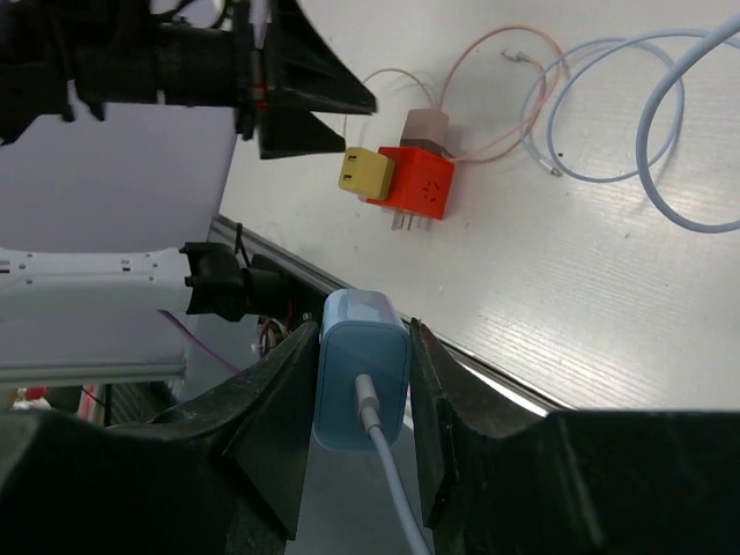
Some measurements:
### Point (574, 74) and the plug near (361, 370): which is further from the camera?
point (574, 74)

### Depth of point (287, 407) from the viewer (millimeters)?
101 mm

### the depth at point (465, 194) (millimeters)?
448 mm

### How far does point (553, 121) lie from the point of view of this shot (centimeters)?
38.8 cm

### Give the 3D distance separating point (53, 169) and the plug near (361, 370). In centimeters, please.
74.1 cm

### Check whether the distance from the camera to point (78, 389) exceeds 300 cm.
no

